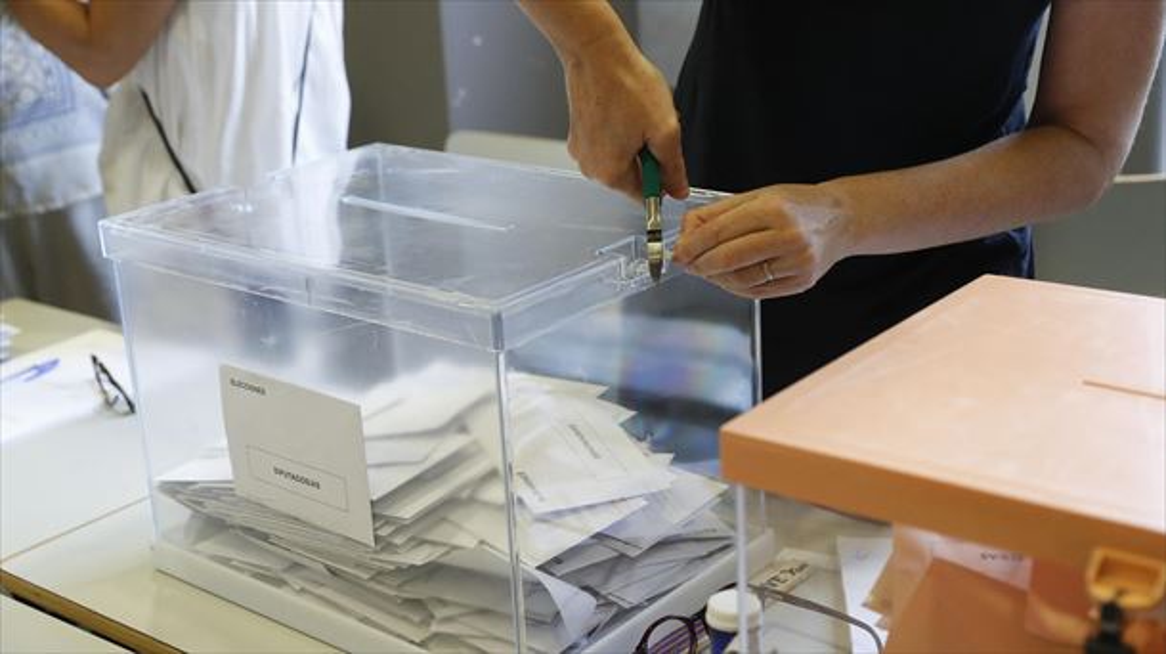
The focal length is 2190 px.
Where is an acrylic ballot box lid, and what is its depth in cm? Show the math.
Pixel: (406, 243)
Endpoints: (102, 232), (669, 238)
Span in pixels = sqrt((669 - 102)**2 + (238 - 232)**2) = 567 px
Physical span ~ 47.1 cm
Depth = focal length * physical span / span in pixels = 2190 * 47.1 / 567 = 181.9 cm
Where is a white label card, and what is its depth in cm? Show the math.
Pixel: (297, 452)
Endpoints: (218, 370), (373, 544)
Span in pixels = sqrt((373 - 218)**2 + (544 - 370)**2) = 233 px
Physical span ~ 18.6 cm
Depth = focal length * physical span / span in pixels = 2190 * 18.6 / 233 = 174.8 cm
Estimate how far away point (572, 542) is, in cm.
169.0
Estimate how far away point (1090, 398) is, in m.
1.354
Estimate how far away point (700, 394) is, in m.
1.841
